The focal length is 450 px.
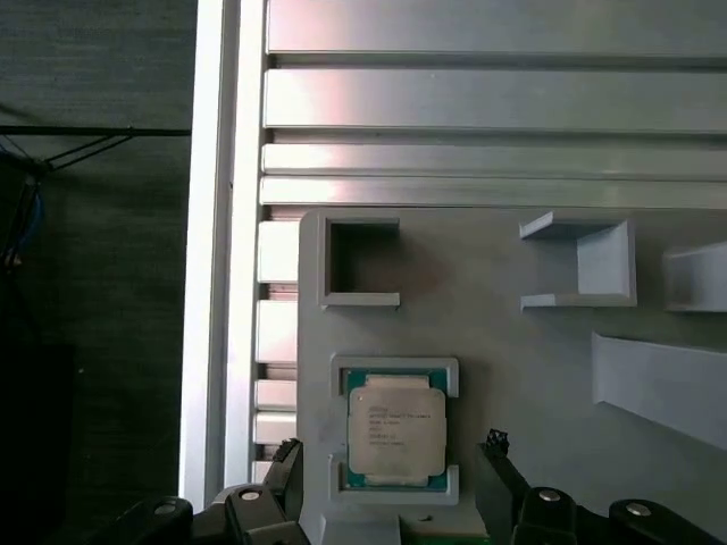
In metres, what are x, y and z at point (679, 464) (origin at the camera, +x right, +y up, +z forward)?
(0.151, -0.088, 0.211)

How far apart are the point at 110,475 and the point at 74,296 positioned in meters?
0.436

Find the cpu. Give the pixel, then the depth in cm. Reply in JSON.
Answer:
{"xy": [394, 428], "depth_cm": 19.9}

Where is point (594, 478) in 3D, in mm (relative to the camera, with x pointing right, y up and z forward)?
(110, -95, 211)

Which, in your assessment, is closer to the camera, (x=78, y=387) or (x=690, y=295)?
(x=690, y=295)

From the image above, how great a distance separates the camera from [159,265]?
1085 millimetres

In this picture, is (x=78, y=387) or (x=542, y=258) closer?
(x=542, y=258)

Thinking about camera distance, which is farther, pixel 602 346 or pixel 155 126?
pixel 155 126

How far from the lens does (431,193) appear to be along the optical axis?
0.745 feet

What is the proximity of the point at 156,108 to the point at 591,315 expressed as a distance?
1.180 m

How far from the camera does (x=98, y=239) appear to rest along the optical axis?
3.601 ft

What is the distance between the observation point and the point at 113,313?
1082mm

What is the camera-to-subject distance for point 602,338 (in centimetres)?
21.0

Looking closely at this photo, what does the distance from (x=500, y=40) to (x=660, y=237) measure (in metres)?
0.127

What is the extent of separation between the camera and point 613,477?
21.1cm

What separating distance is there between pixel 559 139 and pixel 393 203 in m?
0.090

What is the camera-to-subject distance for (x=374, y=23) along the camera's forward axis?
0.233 meters

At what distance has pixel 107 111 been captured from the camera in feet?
3.680
